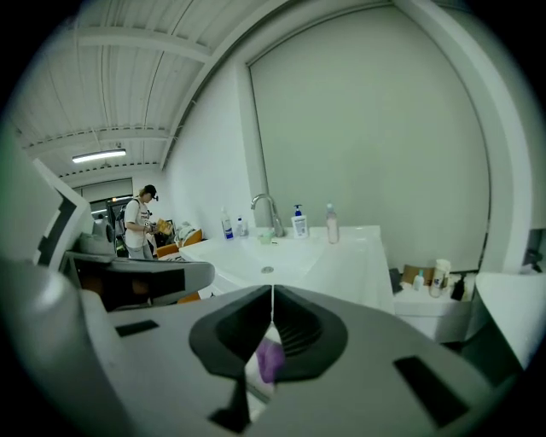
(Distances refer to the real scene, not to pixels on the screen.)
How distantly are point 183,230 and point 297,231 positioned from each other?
190.2cm

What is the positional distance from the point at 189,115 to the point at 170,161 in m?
1.520

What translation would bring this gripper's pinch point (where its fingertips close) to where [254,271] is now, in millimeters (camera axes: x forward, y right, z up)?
(541, -99, -220)

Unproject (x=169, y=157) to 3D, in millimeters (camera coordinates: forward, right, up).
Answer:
(2444, -2573, 1532)

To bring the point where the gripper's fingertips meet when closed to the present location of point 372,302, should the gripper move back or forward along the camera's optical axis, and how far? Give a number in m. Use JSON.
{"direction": "forward", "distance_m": 0.061}

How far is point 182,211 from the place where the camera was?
2.076m

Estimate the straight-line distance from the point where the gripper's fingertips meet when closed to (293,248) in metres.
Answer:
0.526

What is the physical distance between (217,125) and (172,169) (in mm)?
2102

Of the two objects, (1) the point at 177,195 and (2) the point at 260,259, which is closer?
(2) the point at 260,259

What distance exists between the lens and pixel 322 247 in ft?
1.746

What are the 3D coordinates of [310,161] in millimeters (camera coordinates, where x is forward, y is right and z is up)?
(772, 228, 376)

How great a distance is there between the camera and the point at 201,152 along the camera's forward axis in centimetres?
128.5

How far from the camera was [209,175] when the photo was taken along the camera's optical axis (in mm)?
1236

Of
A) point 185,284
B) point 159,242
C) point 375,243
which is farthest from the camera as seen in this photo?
point 159,242

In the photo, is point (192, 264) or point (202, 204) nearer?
point (192, 264)

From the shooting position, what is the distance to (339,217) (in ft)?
2.424

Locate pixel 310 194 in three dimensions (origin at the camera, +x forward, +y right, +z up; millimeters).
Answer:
(818, 238, 170)

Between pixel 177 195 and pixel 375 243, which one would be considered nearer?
pixel 375 243

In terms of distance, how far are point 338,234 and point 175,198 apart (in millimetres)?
3095

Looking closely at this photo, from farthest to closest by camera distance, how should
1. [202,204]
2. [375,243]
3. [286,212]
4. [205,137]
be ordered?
[202,204] → [205,137] → [286,212] → [375,243]

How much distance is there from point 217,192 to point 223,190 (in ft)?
0.428

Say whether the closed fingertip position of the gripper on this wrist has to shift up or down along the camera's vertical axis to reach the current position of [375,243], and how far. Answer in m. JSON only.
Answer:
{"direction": "down", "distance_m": 0.034}

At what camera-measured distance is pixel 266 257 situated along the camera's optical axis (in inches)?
27.88

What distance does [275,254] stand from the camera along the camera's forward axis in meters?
0.678

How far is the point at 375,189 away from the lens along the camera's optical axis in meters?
0.585

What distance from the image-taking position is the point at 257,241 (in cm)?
78.4

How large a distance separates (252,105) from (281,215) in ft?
3.336
